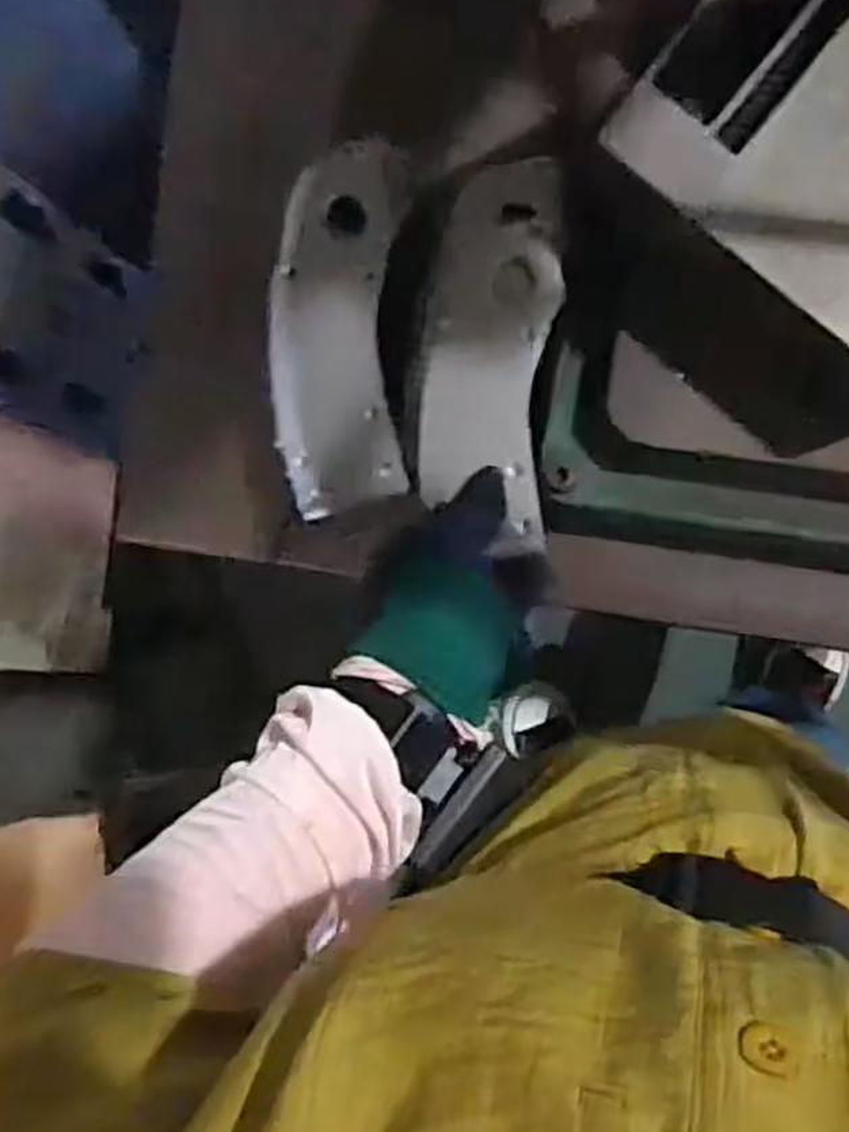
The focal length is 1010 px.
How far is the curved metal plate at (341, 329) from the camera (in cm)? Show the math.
Edges: (341, 143), (341, 514)
True span: about 19.6 cm
Span in the image = 514 - 143 = 371 px
Distance from the camera = focal length * true span / span in the image = 1010 * 19.6 / 371 = 53.4 cm
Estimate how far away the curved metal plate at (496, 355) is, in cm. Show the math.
Edges: (536, 157), (506, 554)
True span: about 21.1 cm
Span in the image = sqrt((536 - 506)^2 + (554 - 157)^2) = 398 px
Distance from the camera = focal length * true span / span in the image = 1010 * 21.1 / 398 = 53.5 cm
